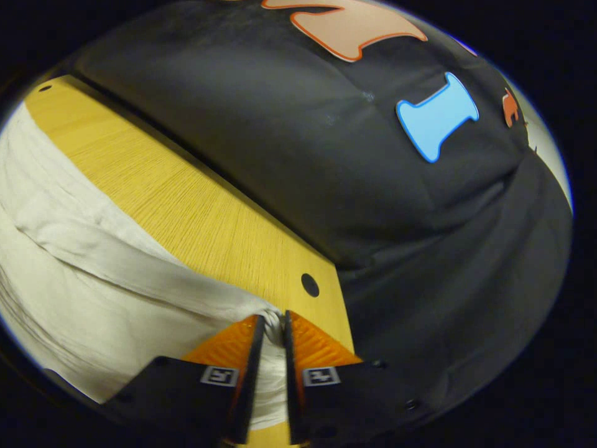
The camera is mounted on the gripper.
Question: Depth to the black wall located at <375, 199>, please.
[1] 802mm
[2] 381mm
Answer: 2

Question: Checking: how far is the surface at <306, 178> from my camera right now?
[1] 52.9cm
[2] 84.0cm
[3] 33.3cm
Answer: 3

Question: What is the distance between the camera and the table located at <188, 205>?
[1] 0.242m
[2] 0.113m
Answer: 1

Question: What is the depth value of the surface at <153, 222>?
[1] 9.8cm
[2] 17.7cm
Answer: 2

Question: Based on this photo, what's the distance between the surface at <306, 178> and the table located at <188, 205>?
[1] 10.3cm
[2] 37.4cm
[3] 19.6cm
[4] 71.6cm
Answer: 3

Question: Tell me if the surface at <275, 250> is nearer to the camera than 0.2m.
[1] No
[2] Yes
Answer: 1

